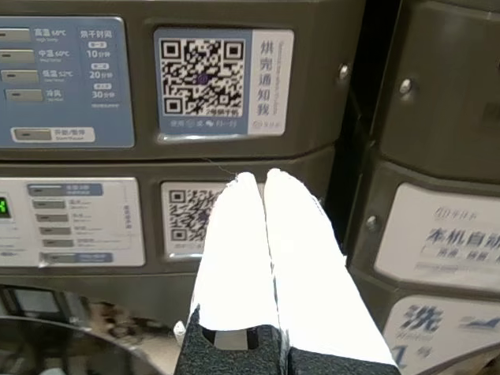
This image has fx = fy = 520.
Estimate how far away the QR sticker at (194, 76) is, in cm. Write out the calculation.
Physical span ≈ 6.1 cm
Endpoints: (161, 76), (244, 78)
Span in pixels = √((244 - 161)² + (78 - 76)²) = 83 px
Depth = focal length × physical span / span in pixels = 520 × 6.1 / 83 = 38.2 cm
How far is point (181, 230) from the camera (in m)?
0.476
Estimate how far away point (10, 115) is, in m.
0.390
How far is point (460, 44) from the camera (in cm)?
35.5
